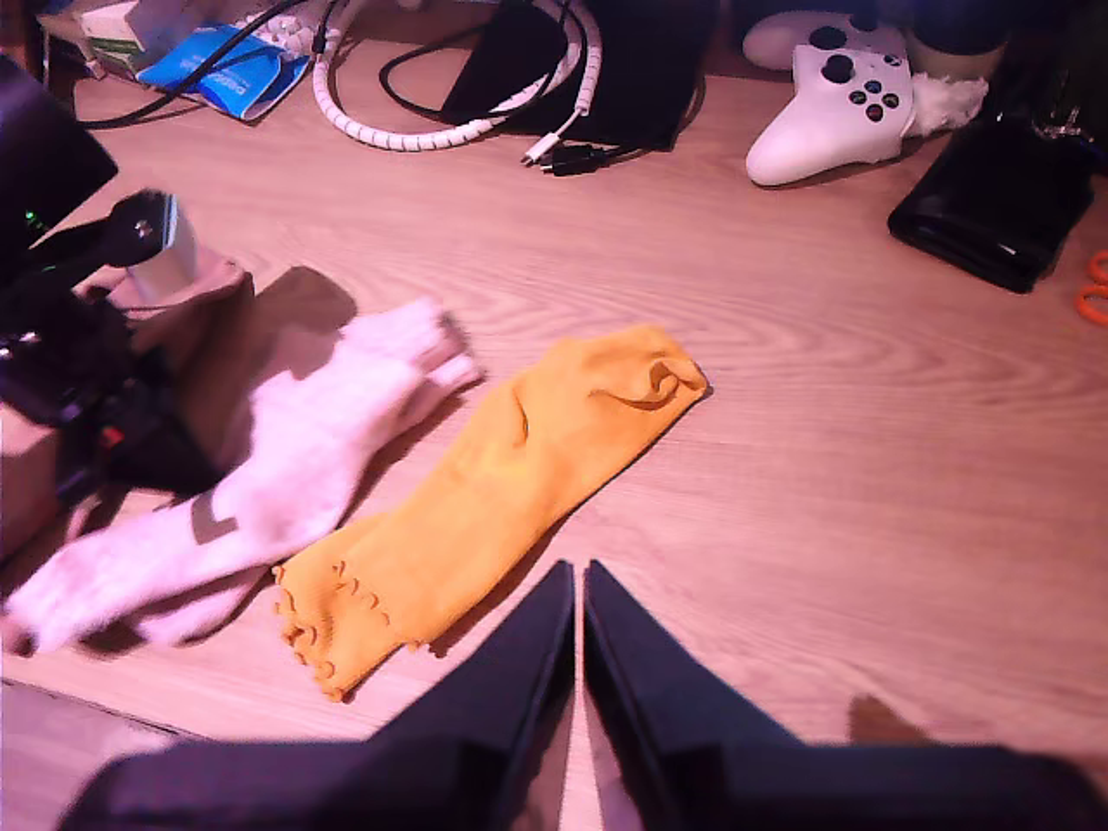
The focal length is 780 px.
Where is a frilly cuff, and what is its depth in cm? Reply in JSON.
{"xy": [355, 631], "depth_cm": 39.0}
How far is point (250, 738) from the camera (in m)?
0.378
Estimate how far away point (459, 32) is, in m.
0.656
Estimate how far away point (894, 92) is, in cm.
49.9
